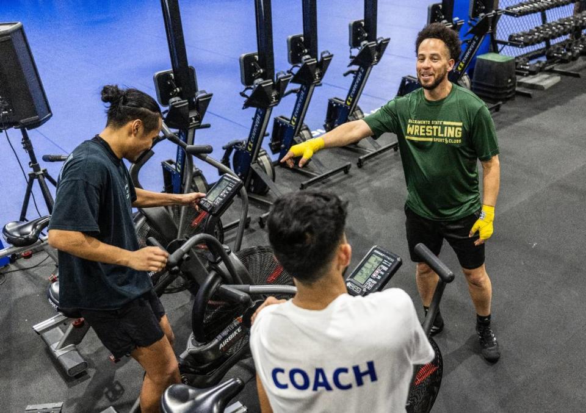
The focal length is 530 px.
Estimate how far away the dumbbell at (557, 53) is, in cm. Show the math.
Edges: (545, 55), (571, 55)
Real span ≈ 38.3 cm
Span in the image = 571 − 545 = 26 px
Distance = focal length × real span ÷ span in the image = 530 × 38.3 ÷ 26 = 780.7 cm
